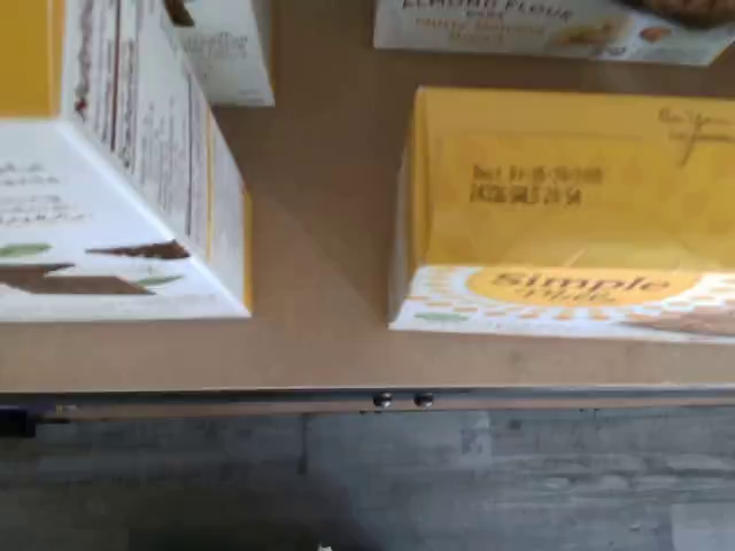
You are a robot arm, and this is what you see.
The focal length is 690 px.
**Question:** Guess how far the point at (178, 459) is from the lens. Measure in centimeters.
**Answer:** Its depth is about 99.1 cm.

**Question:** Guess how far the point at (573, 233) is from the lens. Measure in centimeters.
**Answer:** Its depth is about 16.3 cm.

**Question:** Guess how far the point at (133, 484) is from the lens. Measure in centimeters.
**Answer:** Its depth is about 98.2 cm.

